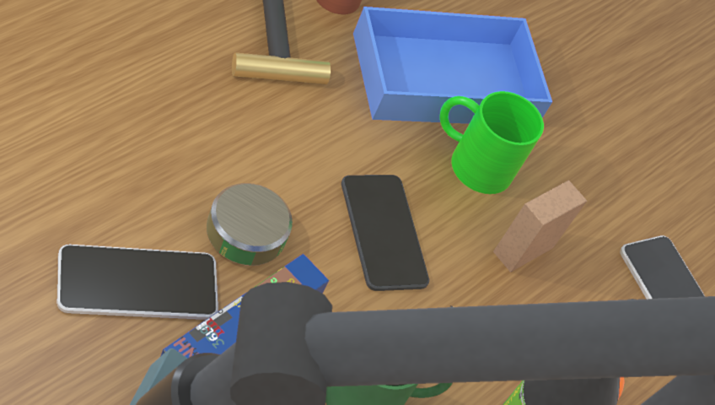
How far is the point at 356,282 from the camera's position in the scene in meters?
1.34

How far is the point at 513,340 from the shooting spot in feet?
2.23

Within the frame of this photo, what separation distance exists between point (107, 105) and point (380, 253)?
0.34m

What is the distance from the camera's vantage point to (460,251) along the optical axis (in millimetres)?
1406

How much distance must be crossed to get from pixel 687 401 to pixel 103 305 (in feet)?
2.21

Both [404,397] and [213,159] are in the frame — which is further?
[213,159]

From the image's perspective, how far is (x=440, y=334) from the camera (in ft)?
2.25

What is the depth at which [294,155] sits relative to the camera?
4.655 feet

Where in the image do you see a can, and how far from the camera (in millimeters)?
(249, 224), 1305 millimeters

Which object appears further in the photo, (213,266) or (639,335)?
(213,266)

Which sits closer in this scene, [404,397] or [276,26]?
[404,397]

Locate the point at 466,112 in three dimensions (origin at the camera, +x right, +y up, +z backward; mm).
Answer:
(128, 105, -1502)

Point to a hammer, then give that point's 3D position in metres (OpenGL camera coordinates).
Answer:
(279, 54), at (-0.089, 0.169, -1.466)

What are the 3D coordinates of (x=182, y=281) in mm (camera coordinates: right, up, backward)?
(-174, -78, -1275)

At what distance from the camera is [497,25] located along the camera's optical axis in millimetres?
1582

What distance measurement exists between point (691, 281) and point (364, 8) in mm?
494

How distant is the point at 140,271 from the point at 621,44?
29.50 inches

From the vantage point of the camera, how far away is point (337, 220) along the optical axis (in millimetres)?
1384

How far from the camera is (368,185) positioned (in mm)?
1413
